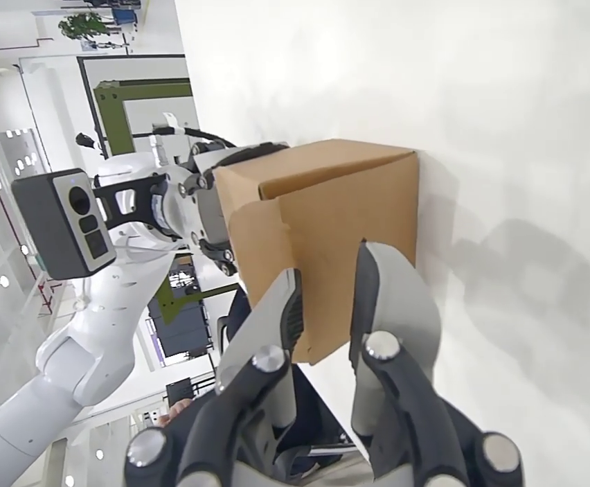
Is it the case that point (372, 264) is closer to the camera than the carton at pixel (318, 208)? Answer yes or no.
Yes
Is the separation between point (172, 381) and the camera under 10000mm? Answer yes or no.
Yes
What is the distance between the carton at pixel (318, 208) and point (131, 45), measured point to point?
Just about 692.8cm.
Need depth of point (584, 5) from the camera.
It's 8.1cm away.
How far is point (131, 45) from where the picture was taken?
Somewhere near 567.0cm.
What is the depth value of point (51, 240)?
Approximately 21.2cm.
